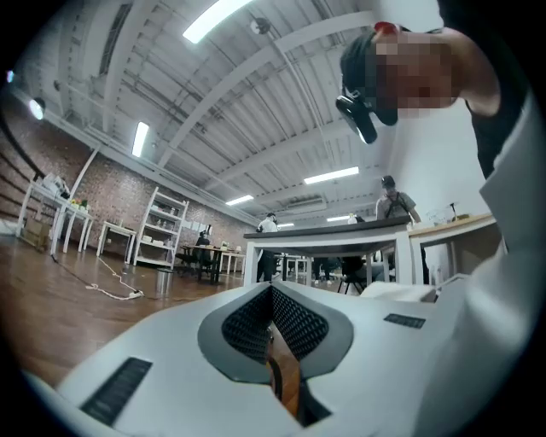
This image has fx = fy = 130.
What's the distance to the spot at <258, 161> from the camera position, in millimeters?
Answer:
2777 mm from the camera.
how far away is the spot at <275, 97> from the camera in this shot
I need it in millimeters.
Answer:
Close to 1656 mm.
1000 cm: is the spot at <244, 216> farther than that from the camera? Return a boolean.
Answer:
false
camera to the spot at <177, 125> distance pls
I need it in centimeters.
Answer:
It's 201.1 cm away.
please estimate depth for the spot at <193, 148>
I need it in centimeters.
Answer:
The depth is 267.8 cm.
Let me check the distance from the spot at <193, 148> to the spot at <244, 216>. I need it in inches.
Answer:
Roughly 140.5 in in a straight line.
